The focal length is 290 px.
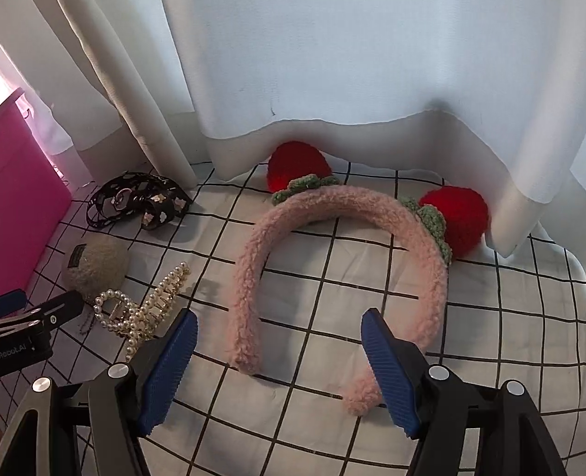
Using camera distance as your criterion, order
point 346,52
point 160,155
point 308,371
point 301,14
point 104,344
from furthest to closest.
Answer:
point 160,155, point 104,344, point 308,371, point 346,52, point 301,14

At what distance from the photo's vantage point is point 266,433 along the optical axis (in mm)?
145

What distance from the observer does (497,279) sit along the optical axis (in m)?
0.18

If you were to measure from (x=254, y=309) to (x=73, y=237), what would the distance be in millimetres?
260

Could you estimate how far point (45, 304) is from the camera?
122 millimetres

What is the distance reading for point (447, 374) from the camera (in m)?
0.07

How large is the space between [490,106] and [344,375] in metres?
0.20

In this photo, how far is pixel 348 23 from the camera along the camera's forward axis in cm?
12.8

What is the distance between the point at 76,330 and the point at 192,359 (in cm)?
13.1

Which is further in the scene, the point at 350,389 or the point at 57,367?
the point at 57,367

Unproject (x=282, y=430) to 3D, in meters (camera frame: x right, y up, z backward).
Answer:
(-0.005, -0.117, -0.145)

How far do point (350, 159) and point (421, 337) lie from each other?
159mm

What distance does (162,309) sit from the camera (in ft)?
0.62

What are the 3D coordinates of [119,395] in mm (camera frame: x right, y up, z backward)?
(-47, -43, -58)

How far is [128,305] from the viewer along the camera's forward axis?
0.17 m

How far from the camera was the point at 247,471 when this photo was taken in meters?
0.13

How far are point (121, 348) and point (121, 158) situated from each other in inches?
9.09

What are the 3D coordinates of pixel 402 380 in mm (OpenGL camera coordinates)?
(33, -42, -73)

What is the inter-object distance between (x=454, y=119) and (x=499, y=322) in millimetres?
156

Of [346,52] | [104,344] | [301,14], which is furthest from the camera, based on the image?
[104,344]

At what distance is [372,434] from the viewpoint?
13.6cm

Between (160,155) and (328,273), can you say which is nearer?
(328,273)
